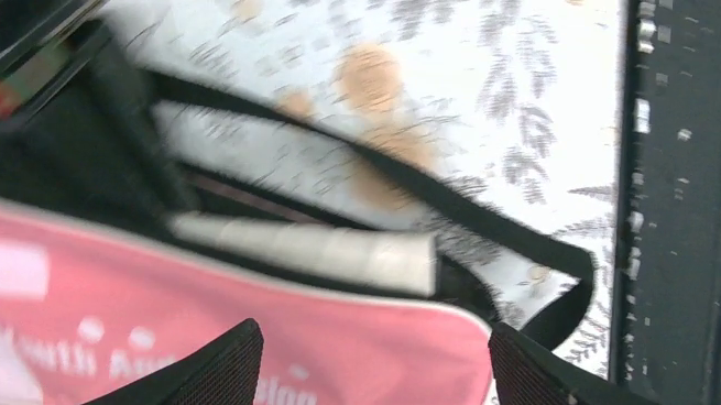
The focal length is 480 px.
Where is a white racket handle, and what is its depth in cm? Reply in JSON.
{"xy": [383, 259], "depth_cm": 20.9}
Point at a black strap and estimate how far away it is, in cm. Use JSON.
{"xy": [552, 325], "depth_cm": 23.5}
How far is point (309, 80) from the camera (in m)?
0.22
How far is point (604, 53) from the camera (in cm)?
21.2
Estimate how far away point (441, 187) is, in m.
0.23
